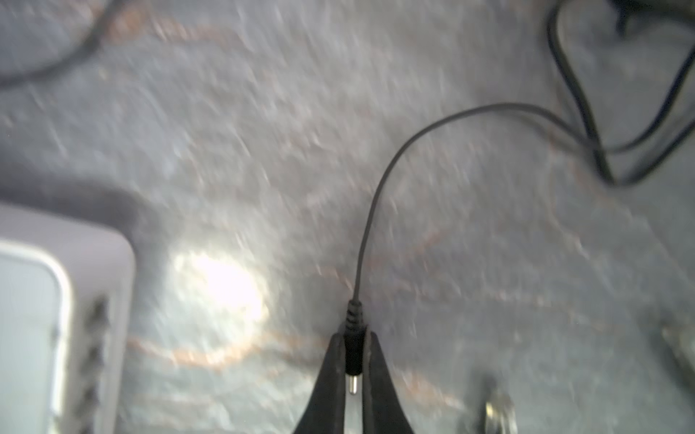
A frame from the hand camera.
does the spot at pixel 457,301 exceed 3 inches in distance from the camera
yes
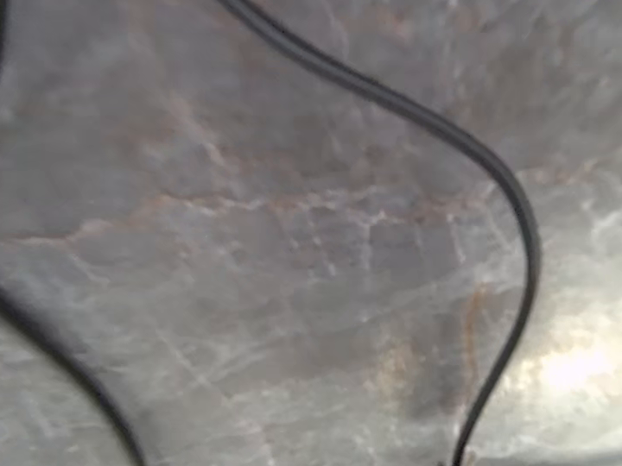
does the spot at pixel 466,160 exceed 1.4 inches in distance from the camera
yes
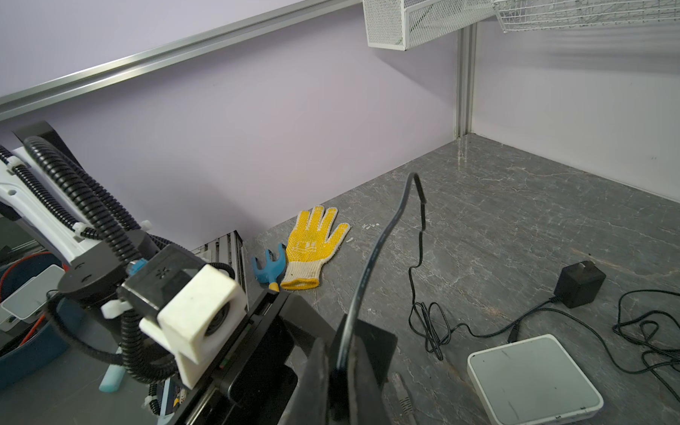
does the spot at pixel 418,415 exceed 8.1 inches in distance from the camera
yes
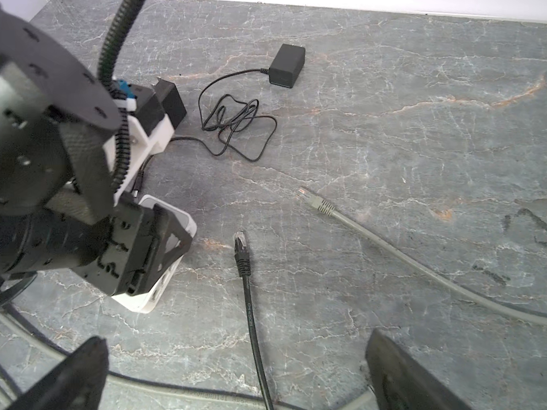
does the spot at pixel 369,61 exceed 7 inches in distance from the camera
yes
